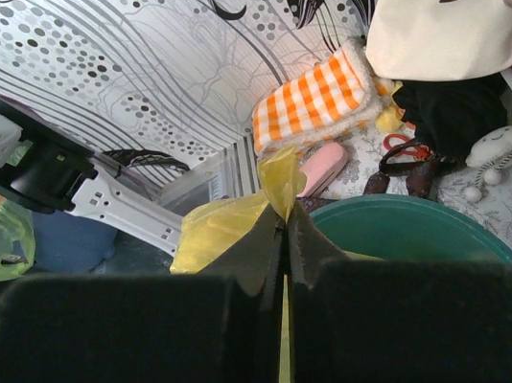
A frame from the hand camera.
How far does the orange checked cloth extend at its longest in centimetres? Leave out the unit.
26.0
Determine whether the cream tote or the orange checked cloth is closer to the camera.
cream tote
